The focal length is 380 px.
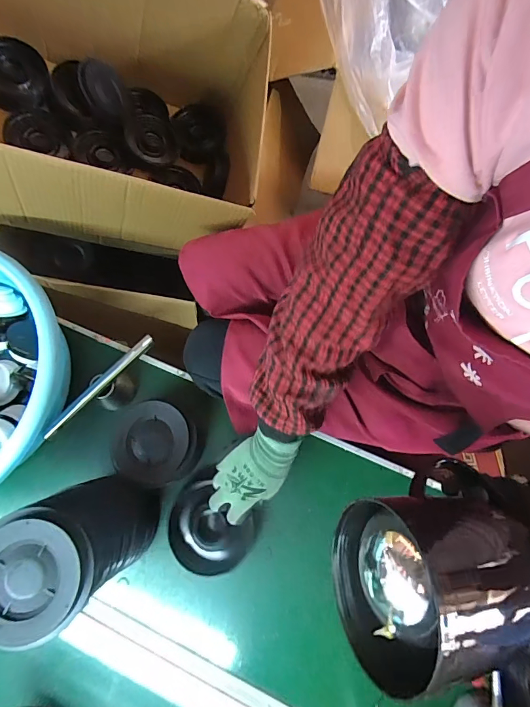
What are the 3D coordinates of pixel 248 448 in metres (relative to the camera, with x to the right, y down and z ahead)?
(-0.021, 0.119, 0.510)

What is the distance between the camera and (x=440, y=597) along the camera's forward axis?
11.88 inches

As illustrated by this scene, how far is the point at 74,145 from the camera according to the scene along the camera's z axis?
792 millimetres

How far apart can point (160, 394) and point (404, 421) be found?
378 millimetres

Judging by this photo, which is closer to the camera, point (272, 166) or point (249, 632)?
point (249, 632)

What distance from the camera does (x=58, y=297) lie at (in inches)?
29.35

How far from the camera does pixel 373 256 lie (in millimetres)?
307

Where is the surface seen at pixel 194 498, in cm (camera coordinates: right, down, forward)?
(-10.5, 21.1, 59.4)

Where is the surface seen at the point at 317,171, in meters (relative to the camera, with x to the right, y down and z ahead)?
(0.105, -0.370, 0.734)

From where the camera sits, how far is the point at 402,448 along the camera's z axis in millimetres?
548

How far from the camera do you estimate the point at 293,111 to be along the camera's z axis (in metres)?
0.85

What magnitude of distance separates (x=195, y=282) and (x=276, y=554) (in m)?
0.41

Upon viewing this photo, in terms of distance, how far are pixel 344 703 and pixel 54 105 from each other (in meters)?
1.11

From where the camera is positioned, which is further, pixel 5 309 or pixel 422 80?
pixel 5 309

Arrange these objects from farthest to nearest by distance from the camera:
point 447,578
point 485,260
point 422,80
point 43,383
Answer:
1. point 43,383
2. point 447,578
3. point 485,260
4. point 422,80

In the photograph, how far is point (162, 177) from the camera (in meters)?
0.86

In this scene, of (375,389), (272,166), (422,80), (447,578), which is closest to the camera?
(422,80)

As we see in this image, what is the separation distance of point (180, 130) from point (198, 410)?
658 mm

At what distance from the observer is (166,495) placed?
60.2cm

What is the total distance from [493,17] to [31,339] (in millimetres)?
687

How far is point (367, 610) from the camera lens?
1.109 feet

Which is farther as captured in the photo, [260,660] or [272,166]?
[272,166]

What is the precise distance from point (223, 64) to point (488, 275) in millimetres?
854
